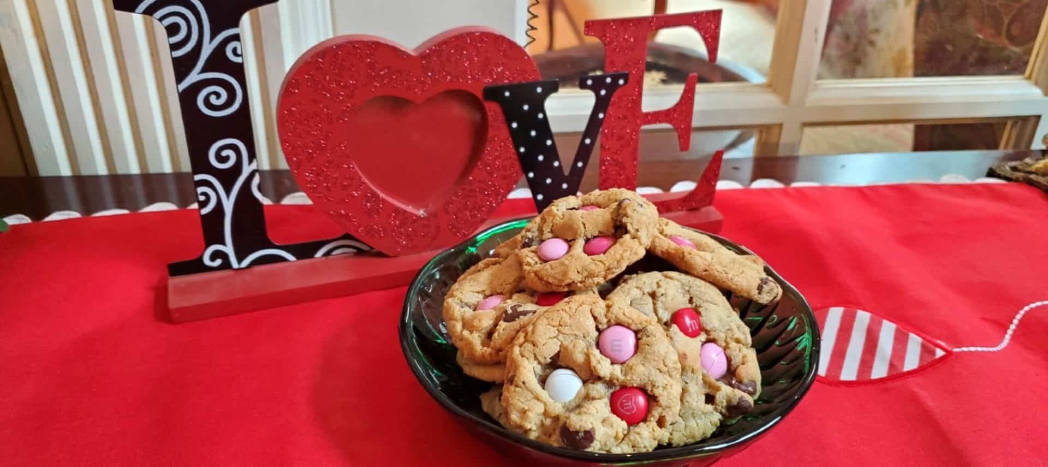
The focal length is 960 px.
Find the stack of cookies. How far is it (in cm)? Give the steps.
Pixel: (610, 329)
Edges: (444, 313), (748, 338)
Apparent size = √((748 − 444)² + (338 − 313)²) = 305 px
Real size ≈ 14.7 cm
Distance = focal length × real size / apparent size = 960 × 14.7 / 305 = 46.3 cm
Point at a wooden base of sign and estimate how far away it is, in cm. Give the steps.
Pixel: (322, 277)
Edges: (167, 302), (720, 214)
Apparent size = √((720 − 167)² + (302 − 214)²) = 560 px
Real size ≈ 34.6 cm
Distance = focal length × real size / apparent size = 960 × 34.6 / 560 = 59.3 cm
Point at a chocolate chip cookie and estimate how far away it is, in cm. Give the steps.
Pixel: (590, 380)
Edges: (506, 370), (680, 388)
Apparent size = √((680 − 506)² + (388 − 370)²) = 175 px
Real size ≈ 8.0 cm
Distance = focal length × real size / apparent size = 960 × 8.0 / 175 = 43.9 cm
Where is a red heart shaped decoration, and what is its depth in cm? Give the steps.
Pixel: (403, 135)
Edges: (281, 142), (507, 129)
Apparent size = √((507 − 281)² + (142 − 129)²) = 226 px
Real size ≈ 14.0 cm
Distance = focal length × real size / apparent size = 960 × 14.0 / 226 = 59.5 cm
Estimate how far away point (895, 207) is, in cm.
73.6
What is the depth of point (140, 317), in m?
0.571
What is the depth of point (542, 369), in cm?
44.3
